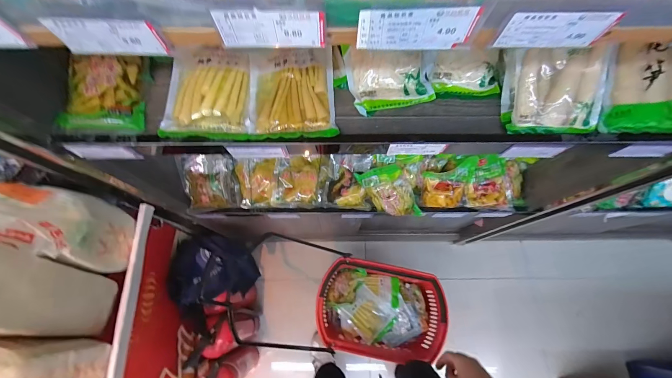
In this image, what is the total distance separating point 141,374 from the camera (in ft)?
2.32

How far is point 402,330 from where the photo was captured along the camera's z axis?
1.10 m

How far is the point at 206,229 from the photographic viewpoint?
1.03 metres

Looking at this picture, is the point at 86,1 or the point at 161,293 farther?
the point at 161,293

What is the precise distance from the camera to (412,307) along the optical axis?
45.59 inches

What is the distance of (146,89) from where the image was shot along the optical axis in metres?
0.50

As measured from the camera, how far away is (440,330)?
1.02 meters

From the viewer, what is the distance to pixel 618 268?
1.54 m

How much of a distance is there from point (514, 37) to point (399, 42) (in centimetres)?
10.5

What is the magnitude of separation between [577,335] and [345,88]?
1.79 metres

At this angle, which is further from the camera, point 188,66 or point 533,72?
point 188,66

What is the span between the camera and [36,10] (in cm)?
24.4

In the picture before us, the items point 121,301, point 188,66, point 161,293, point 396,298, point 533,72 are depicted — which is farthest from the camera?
point 396,298

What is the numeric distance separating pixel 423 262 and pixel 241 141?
1.72 m

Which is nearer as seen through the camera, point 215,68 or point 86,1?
point 86,1

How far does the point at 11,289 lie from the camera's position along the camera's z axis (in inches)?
17.80

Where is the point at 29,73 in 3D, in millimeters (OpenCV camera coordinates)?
(-453, -171, 429)

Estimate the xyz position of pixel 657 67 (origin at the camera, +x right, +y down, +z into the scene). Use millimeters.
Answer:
(511, -194, 461)

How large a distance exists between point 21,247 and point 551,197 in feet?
3.96

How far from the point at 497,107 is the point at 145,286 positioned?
2.927 ft

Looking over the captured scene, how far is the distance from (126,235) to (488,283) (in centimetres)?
179.1

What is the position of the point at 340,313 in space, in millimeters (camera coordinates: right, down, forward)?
(19, 478, 1115)

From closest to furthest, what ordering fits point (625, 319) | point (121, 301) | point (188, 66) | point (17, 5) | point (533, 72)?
point (17, 5)
point (533, 72)
point (188, 66)
point (121, 301)
point (625, 319)
